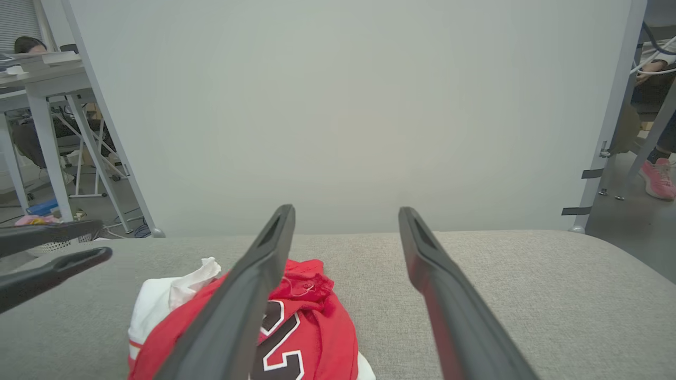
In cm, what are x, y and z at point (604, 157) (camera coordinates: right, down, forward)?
(58.4, -7.0, 54.0)

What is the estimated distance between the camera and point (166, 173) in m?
0.72

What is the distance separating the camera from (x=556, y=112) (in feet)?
1.70

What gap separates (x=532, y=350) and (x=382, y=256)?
0.20 meters

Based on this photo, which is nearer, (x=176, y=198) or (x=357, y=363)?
(x=357, y=363)

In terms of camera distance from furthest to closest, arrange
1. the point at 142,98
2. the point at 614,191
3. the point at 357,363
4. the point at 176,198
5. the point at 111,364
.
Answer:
the point at 614,191, the point at 176,198, the point at 142,98, the point at 111,364, the point at 357,363

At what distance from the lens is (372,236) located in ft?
1.52

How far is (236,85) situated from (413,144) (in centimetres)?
42.8

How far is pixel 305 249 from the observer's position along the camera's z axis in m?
0.41

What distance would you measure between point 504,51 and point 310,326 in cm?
58.1

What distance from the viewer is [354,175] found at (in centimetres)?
64.0

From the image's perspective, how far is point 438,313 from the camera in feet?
0.23

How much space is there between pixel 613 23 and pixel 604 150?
0.25 meters

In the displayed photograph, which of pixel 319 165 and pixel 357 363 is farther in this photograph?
pixel 319 165

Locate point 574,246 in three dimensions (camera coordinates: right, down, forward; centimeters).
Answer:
(35.4, 8.4, 37.3)

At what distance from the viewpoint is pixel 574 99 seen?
502 mm

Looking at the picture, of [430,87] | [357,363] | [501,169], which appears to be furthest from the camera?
[501,169]

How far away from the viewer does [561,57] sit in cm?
47.6

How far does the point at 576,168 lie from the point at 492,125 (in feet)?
0.72

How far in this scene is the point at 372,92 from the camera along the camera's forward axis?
555 mm

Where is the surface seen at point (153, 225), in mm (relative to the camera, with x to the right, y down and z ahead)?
(-582, 115, 812)

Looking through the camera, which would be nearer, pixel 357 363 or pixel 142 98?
pixel 357 363

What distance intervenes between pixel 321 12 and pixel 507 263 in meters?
0.55
